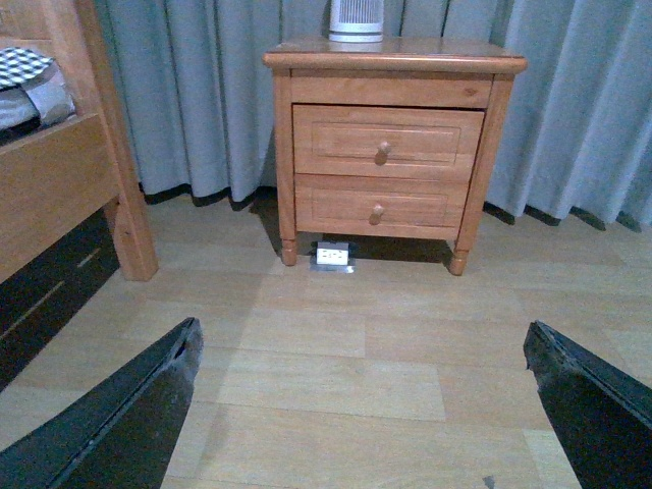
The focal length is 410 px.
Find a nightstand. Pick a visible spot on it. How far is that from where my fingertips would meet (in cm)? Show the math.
Where the fingertips would meet: at (361, 336), depth ≈ 10.2 cm
Nightstand: at (388, 126), depth ≈ 80.5 cm
Forward = object depth − fingertip depth = 80.5 − 10.2 = 70.3 cm
Right of the fingertips ≈ 11.6 cm
Down from the fingertips ≈ -26.6 cm
Straight-line distance = √(forward² + right² + down²) = √(70.3² + 11.6² + (-26.6)²) = 76.1 cm
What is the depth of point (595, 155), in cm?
113.3
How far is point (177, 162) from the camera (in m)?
1.27
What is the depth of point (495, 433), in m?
0.64
